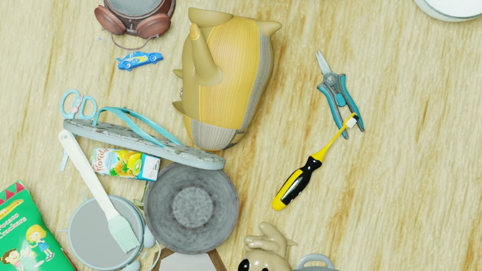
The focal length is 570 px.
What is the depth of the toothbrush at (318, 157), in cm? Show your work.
Opposite edges: (354, 113), (274, 209)
Physical size parallel to the image plane ~ 19.9 cm
Size in the image = sqrt((354 - 274)**2 + (209 - 113)**2) = 125 px
Distance = focal length * physical size / size in the image = 570 * 19.9 / 125 = 90.7 cm
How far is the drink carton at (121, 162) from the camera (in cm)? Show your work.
Opposite edges: (92, 159), (159, 168)
Physical size parallel to the image plane ~ 10.6 cm
Size in the image = sqrt((159 - 92)**2 + (168 - 159)**2) = 68 px
Distance = focal length * physical size / size in the image = 570 * 10.6 / 68 = 88.9 cm
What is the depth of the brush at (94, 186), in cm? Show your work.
Opposite edges: (58, 133), (133, 249)
Physical size parallel to the image plane ~ 21.4 cm
Size in the image = sqrt((133 - 58)**2 + (249 - 133)**2) = 138 px
Distance = focal length * physical size / size in the image = 570 * 21.4 / 138 = 88.4 cm
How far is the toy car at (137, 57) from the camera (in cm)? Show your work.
Opposite edges: (116, 61), (162, 54)
Physical size parallel to the image plane ~ 7.5 cm
Size in the image = sqrt((162 - 116)**2 + (61 - 54)**2) = 47 px
Distance = focal length * physical size / size in the image = 570 * 7.5 / 47 = 91.0 cm
